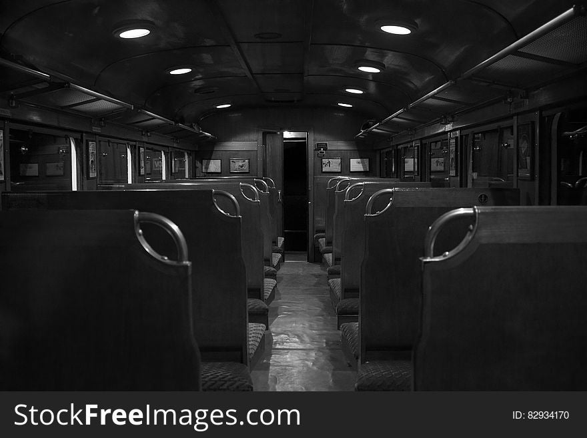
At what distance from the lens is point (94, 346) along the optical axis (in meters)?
1.94

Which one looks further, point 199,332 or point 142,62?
point 142,62

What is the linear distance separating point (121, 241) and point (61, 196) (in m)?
1.58

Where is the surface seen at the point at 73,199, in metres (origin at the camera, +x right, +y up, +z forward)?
(-1.20, 0.11, 3.25)

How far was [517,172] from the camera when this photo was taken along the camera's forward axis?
5.22 metres

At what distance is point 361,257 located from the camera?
16.4ft

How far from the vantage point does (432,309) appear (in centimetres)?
184

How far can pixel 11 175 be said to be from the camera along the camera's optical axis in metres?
5.22

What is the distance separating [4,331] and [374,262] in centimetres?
190

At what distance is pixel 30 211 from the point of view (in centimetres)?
195

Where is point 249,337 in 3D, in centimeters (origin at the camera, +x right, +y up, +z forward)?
(-27, -72, 364)

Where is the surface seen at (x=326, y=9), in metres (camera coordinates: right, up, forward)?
(0.29, 1.84, 5.22)

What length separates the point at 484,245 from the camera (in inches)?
72.3

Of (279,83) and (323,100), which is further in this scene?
(323,100)

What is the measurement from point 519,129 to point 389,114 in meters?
5.81

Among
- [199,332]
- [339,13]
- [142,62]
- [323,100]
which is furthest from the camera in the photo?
[323,100]

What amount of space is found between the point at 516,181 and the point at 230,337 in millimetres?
3214

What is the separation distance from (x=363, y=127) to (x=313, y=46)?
230 inches

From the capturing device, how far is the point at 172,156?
11.1 metres

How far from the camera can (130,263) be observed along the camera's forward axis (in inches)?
74.5

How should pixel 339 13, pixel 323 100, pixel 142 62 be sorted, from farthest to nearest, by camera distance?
pixel 323 100 > pixel 142 62 > pixel 339 13

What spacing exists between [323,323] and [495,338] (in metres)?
4.26

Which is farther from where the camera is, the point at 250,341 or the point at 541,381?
the point at 250,341
